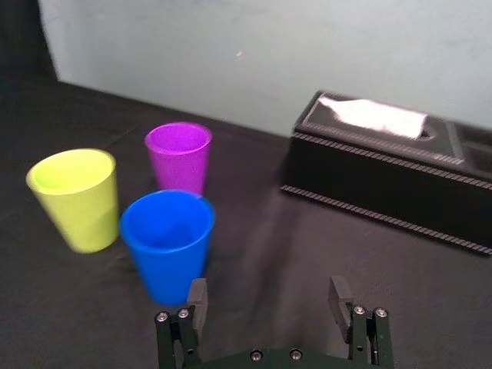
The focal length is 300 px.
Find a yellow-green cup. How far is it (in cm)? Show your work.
Pixel: (72, 182)
Opposite edges: (58, 153), (115, 238)
Apparent span = √((115 - 58)² + (238 - 153)²) = 102 px
Actual span ≈ 9.4 cm
Depth = focal length · actual span / apparent span = 300 · 9.4 / 102 = 27.6 cm
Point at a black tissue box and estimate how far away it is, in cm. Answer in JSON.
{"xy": [426, 184], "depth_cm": 30.5}
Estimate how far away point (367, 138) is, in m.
0.314
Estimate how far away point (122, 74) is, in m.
0.878
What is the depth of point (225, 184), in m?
0.391
